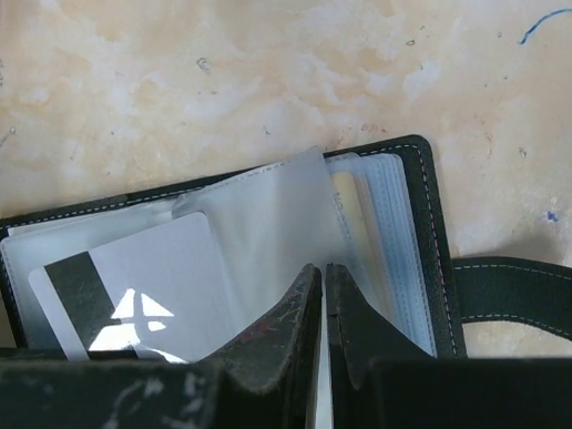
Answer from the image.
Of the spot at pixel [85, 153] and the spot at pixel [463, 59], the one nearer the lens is the spot at pixel [463, 59].
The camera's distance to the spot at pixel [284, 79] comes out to 0.157m.
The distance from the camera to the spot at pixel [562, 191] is 0.139m.
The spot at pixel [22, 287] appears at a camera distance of 0.186m.
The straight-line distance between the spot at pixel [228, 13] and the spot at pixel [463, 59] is 0.077m.
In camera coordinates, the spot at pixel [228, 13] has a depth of 0.158m.
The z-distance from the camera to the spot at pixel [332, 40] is 0.151m.
